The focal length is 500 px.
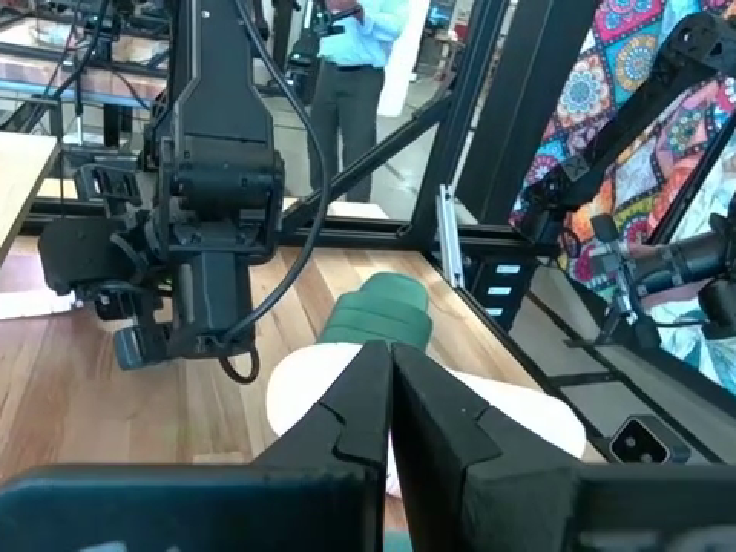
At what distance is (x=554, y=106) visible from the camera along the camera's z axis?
9.071 feet

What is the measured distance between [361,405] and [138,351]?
1.087 ft

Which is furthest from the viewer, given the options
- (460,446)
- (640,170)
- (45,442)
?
(640,170)

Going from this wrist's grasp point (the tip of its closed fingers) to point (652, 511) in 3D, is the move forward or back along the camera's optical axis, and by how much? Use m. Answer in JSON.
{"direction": "back", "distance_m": 0.073}

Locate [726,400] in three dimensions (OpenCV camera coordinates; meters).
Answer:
(1.472, 0.515, 2.070)

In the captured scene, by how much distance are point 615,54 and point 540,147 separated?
61.6 cm

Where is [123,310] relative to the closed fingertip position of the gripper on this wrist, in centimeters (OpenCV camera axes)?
(-19.1, 0.6, 25.8)

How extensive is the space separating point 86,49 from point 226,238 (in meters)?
1.501

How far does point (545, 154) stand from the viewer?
2.981 metres

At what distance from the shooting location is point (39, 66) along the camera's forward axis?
4.436 feet

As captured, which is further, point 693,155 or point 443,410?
point 693,155

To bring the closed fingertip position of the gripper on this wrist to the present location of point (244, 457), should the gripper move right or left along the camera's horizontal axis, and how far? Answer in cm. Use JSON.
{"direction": "left", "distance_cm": 9.9}

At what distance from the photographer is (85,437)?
34.9 centimetres

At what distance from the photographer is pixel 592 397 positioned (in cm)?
208.4

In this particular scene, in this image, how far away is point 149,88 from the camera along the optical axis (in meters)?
1.459

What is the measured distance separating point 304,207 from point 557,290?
8.149 ft

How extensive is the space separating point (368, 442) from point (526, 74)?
293.9cm

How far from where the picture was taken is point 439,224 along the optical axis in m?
0.739

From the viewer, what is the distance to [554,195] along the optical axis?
82.8cm

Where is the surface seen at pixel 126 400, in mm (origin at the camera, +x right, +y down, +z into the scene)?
(-193, 100, 387)

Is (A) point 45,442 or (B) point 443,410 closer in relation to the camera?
(B) point 443,410

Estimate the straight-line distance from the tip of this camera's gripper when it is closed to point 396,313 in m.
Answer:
0.363

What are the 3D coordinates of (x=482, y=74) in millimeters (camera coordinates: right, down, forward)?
(151, -267, 663)

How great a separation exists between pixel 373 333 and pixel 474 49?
415 mm

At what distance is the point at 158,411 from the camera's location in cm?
38.7

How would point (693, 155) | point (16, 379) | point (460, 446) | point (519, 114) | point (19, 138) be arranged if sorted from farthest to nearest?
1. point (519, 114)
2. point (693, 155)
3. point (19, 138)
4. point (16, 379)
5. point (460, 446)

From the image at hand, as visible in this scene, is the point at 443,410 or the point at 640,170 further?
the point at 640,170
